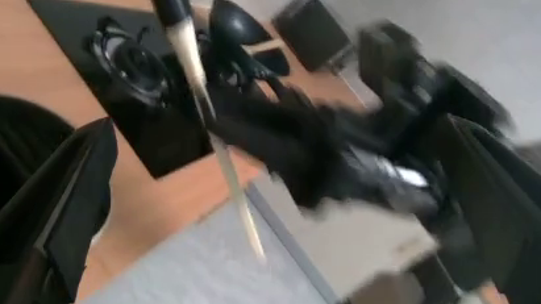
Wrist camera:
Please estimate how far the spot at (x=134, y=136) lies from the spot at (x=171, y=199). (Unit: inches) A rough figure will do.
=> 5
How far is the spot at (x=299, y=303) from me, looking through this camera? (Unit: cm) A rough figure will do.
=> 225
